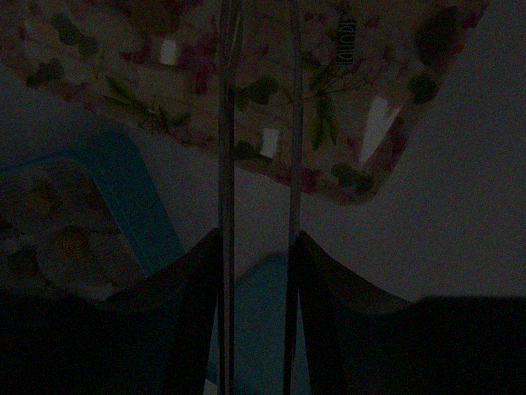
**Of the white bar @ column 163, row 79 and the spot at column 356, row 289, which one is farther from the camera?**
Of the spot at column 356, row 289 and the white bar @ column 163, row 79, the more remote from the camera is the white bar @ column 163, row 79.

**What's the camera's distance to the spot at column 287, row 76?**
The picture puts the spot at column 287, row 76 at a depth of 222mm.

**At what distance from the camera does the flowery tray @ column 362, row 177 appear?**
The camera is separated from the flowery tray @ column 362, row 177 by 248mm.

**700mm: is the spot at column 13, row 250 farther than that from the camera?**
no

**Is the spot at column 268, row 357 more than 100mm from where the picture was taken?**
yes

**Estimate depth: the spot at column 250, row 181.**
The distance from the camera to the spot at column 250, row 181 is 262mm.

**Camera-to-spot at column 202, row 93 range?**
The estimated depth of the spot at column 202, row 93 from the camera is 234mm.

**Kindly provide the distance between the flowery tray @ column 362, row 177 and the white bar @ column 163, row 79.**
Straight-line distance, the flowery tray @ column 362, row 177 to the white bar @ column 163, row 79: 161mm.

